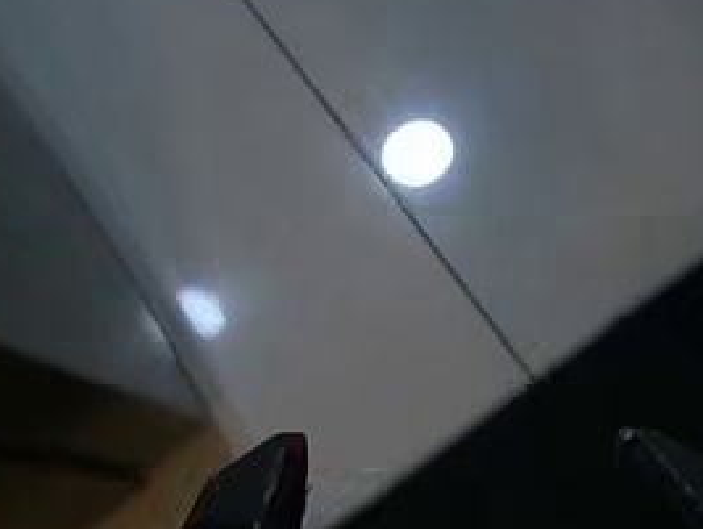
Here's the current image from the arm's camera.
Estimate the true distance between the surface at (388, 219) and the surface at (333, 406). Measure in inches.

It comes to 5.5 inches.

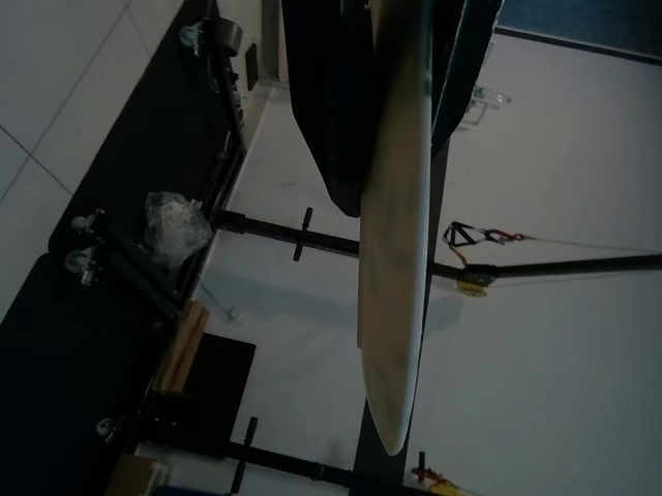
Estimate the true distance between the surface at (457, 14) and the surface at (334, 188). Measure in inches.

It comes to 1.6 inches.

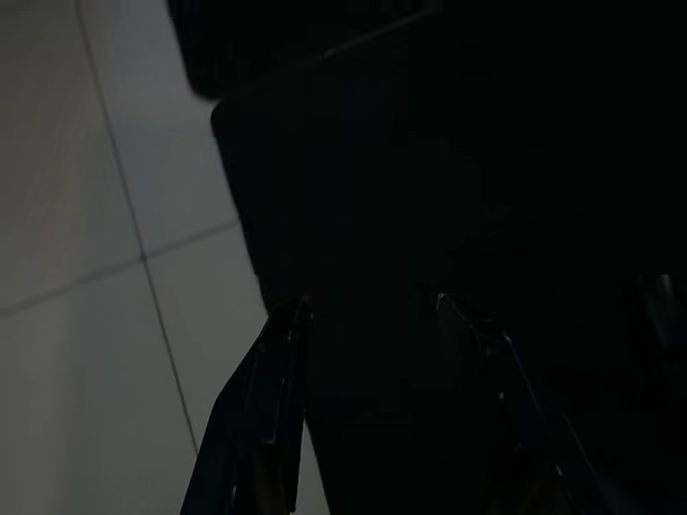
Estimate the true distance between the surface at (191, 64) and the surface at (118, 44). Measure in inches.

It comes to 6.9 inches.

